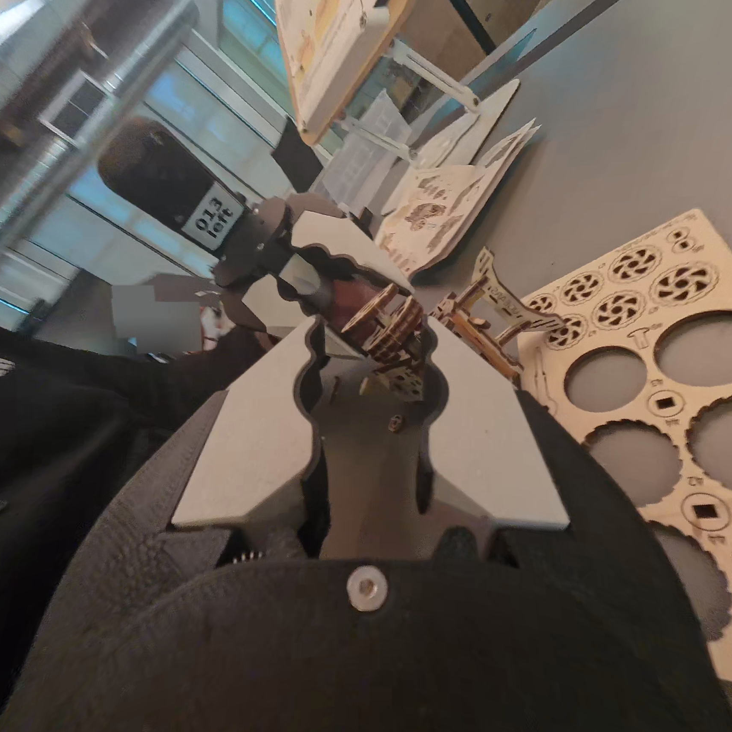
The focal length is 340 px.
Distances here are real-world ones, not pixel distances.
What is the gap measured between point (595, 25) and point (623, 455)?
451 mm

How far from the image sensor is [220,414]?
8.5 centimetres

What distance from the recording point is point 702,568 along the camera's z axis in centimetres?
10.1

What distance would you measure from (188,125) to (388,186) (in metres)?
5.430

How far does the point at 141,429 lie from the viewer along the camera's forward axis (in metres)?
0.318

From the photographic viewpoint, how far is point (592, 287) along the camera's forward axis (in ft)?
0.567

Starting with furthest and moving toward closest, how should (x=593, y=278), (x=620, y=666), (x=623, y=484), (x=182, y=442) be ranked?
(x=593, y=278), (x=623, y=484), (x=182, y=442), (x=620, y=666)

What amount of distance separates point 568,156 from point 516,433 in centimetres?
27.4

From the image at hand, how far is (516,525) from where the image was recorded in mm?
63

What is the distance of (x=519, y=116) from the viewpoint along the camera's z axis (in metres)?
0.358

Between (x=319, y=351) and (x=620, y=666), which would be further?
(x=319, y=351)

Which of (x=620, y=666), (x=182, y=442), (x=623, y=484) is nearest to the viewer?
(x=620, y=666)

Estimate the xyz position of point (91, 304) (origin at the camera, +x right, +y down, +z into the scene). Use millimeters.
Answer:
(-2618, -609, 3303)

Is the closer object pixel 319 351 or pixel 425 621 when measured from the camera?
pixel 425 621

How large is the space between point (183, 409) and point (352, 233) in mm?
294

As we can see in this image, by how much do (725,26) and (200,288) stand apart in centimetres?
253.8

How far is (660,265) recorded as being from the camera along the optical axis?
15.0 centimetres

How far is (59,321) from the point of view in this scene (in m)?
3.223

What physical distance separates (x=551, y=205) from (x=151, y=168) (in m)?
0.256

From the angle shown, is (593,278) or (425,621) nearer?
(425,621)

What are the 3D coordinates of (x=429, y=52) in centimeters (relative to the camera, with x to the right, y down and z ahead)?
(56.5, -280.8, 290.8)

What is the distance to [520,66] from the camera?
0.436 m

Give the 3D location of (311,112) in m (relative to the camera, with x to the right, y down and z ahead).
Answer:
(-0.075, -0.356, 0.463)
